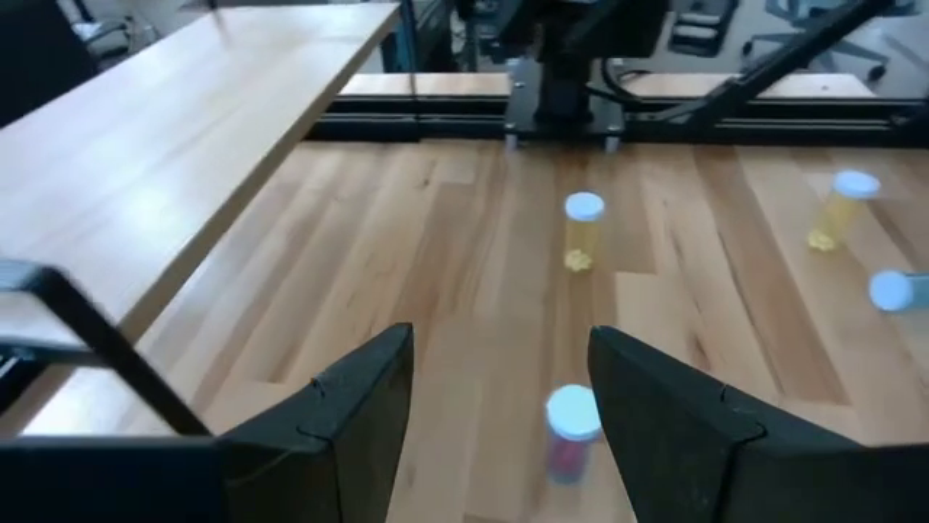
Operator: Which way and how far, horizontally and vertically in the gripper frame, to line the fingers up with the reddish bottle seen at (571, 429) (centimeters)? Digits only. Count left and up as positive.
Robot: -3.7, -9.0
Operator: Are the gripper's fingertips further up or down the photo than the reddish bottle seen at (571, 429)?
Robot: up
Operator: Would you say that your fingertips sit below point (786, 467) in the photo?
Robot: no
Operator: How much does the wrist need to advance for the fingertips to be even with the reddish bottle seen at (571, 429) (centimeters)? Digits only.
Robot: 8.2
